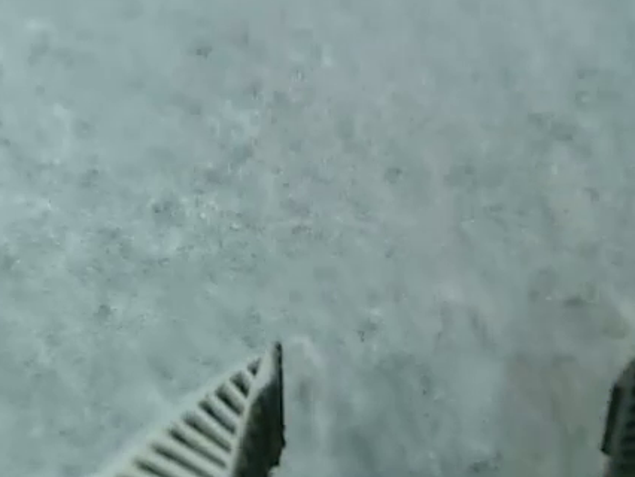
(1) How far away from the viewer does the point at <428, 324> sit?
Options: 19.7cm | 28.2cm | 40.3cm
Solution: 19.7cm
(2) Depth reading at the point at <295, 169>?
Options: 42.7cm | 21.7cm | 30.5cm | 15.5cm
Solution: 21.7cm
(3) Checking: how far is the point at <440, 464> from my camera right now?
Options: 17.8cm | 35.5cm | 4.5cm | 8.9cm
Solution: 17.8cm
(4) Need to know the nearer one: the point at <474, 374> or the point at <121, 476>.
Options: the point at <121, 476> | the point at <474, 374>
Solution: the point at <121, 476>
